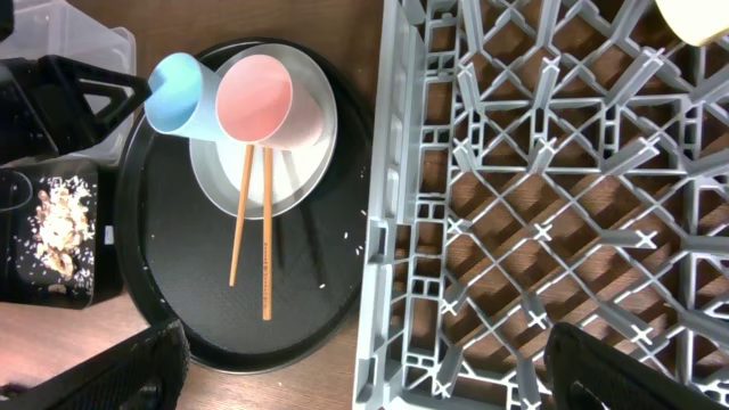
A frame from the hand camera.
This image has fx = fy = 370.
- How far is the pink cup at [267, 108] from the fingertips, broken down into sideways, up-down and forward-back?
a) left: 0.089 metres; up: 0.009 metres; forward: 0.277 metres
b) right: 0.089 metres; up: 0.009 metres; forward: 0.277 metres
- a
- What is the forward (approach-axis) distance from the jaw tips to the blue cup at [183, 81]?
a) 0.157 metres
b) 0.321 metres
c) 0.654 metres
- b
- I need to point straight at the blue cup at [183, 81]. How much left/right, how much up/down?
a) right: 0.184 metres; up: 0.029 metres
b) right: 0.184 metres; down: 0.029 metres
c) left: 0.184 metres; up: 0.029 metres
d) left: 0.184 metres; down: 0.029 metres
- c
- Check: the glossy grey-white plate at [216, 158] lies to the left of the end effector?
a) No
b) Yes
- b
- fingers to the round black tray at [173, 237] how far
a) 0.422 metres
b) 0.292 metres
- a
- would 0.21 metres of forward travel leave the gripper short of the glossy grey-white plate
a) Yes
b) No
- a
